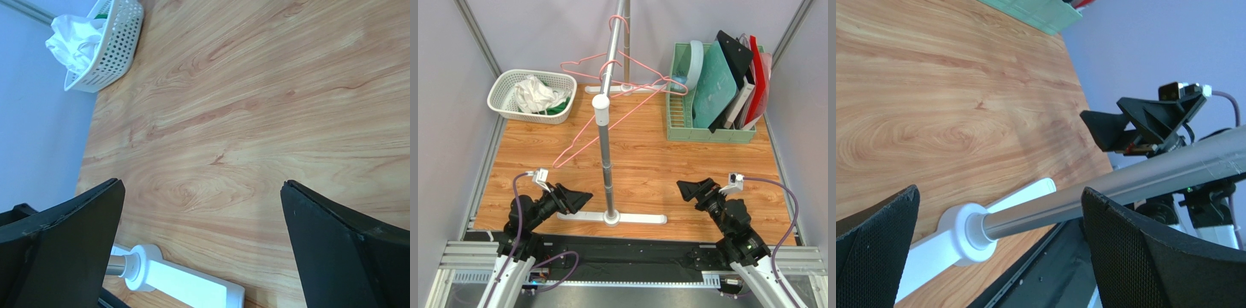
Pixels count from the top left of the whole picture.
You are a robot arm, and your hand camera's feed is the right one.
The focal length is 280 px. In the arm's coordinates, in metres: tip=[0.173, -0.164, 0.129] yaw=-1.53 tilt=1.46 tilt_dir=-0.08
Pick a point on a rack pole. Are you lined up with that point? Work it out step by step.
Rack pole: at (1109, 186)
Spot straight below the gripper: (881, 231)
Offset right in the image ≈ 0.071 m
Offset up in the image ≈ 0.018 m
Image right, in the arm's axes = (cos(yaw), sin(yaw)) = (cos(-1.53), sin(-1.53)) = (0.041, -0.999)
Image up, in the arm's axes = (-sin(yaw), cos(yaw)) = (0.999, 0.041)
Move = offset right × image right + offset up × image up = 0.071 × (0.041, -0.999) + 0.018 × (0.999, 0.041) = (0.021, -0.070) m
Goal = tip + move = (0.173, -0.164) + (0.021, -0.070) = (0.194, -0.234) m
Length of the move = √(0.021² + (-0.070)²) = 0.073 m
Lined up (within 0.02 m)? 0.073 ≥ 0.02, so no
